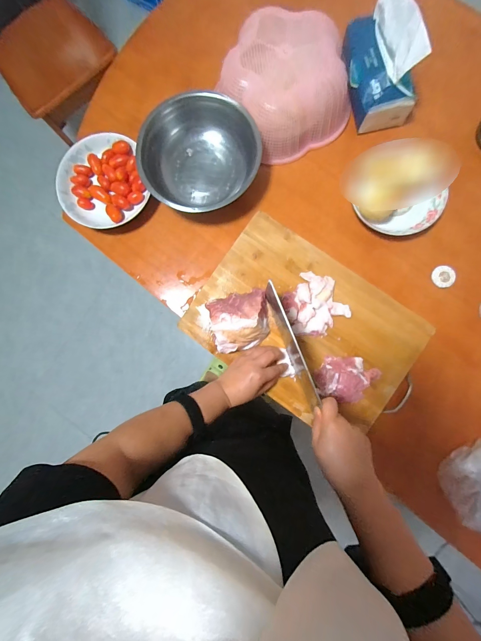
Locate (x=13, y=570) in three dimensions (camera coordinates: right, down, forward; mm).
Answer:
(-118, 130, 134)

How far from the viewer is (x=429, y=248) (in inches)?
19.41

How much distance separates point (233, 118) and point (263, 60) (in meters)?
0.106

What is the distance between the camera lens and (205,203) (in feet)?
1.692

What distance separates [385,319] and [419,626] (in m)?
0.377

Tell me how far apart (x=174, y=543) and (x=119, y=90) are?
2.461ft

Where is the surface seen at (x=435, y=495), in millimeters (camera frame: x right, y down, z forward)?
(343, 307, 453)

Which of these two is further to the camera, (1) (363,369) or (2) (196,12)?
(2) (196,12)

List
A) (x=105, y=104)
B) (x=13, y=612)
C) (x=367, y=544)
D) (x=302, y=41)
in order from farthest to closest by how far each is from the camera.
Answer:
(x=105, y=104), (x=302, y=41), (x=367, y=544), (x=13, y=612)

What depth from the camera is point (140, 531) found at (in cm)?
15.2

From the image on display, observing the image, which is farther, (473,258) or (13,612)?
(473,258)

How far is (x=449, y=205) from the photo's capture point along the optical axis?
1.630 feet

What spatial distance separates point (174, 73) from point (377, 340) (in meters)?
0.687

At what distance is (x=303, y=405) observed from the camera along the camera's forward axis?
0.472 meters

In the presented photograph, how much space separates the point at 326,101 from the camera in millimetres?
452

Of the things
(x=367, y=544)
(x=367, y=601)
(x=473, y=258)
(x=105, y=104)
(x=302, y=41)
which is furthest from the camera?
(x=105, y=104)

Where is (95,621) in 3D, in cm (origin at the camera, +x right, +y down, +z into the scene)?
(-7.1, 14.7, 12.6)

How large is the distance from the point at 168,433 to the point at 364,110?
2.067 ft

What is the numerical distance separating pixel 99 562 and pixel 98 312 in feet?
4.851

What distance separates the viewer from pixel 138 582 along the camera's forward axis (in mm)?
136

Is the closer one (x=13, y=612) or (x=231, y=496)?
(x=13, y=612)

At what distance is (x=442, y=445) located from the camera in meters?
0.453

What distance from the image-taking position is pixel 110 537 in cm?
14.9
